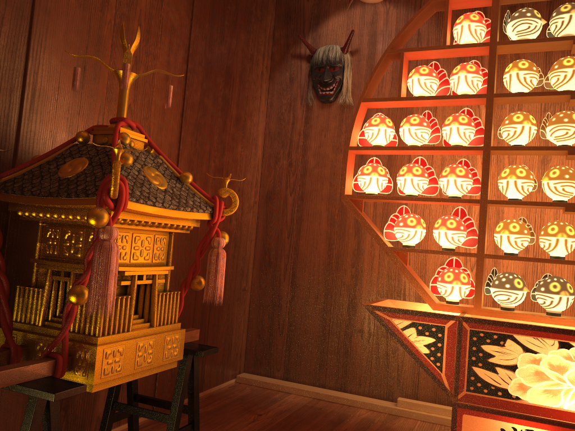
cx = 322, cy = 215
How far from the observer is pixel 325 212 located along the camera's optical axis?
2.94 meters

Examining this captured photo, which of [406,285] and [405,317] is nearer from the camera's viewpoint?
[405,317]

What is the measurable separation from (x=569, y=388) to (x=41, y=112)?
2.05 m

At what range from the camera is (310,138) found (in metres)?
3.02

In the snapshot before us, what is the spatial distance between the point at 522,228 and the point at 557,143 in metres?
0.37

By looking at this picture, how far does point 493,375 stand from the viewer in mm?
1833

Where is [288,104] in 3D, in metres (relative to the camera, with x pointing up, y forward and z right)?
(0.70, 3.10, -0.21)

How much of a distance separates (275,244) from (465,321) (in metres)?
1.45

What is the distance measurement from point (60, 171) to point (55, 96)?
435 millimetres

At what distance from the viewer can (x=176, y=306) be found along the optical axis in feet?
5.45

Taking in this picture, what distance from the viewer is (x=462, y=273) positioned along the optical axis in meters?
2.05

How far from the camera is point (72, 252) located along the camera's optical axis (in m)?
1.46

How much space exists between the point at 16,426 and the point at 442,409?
1.86 m

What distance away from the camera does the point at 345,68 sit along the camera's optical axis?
2932 mm

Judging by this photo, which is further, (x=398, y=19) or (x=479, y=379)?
(x=398, y=19)

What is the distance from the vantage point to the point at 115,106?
200cm

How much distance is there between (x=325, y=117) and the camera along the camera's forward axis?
9.84 ft

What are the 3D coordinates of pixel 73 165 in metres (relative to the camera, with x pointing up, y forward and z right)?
(0.15, 1.46, -0.73)

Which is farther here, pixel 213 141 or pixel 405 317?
pixel 213 141

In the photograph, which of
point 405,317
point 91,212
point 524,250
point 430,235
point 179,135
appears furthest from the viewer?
point 430,235

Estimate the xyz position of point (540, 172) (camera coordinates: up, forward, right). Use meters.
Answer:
(0.22, 2.53, 1.11)

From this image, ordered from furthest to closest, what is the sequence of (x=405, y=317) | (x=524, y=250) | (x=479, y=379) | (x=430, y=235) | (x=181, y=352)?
(x=430, y=235) > (x=524, y=250) > (x=405, y=317) > (x=479, y=379) > (x=181, y=352)

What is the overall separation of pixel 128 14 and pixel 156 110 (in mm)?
402
